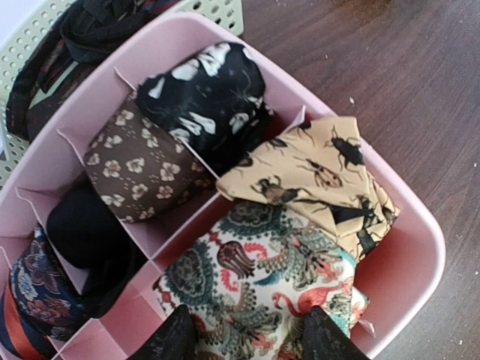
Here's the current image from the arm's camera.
need to line up on the fabric at 309,170, how much each way
Use m. A rough figure will do. Just the number. Count right and down as positive.
0.02, -0.05
My fingers vs the pink tray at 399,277: how far apart, left to right in m? A rough figure will do. Just the number. Use signs: + is right.
0.09
How much does the wrist need to advance for the fingertips to be even with the printed cloth at 207,103 in m? A rough figure will do. Just the number.
0.08
In this picture, the printed cloth at 207,103 is left of the gripper or right?
left
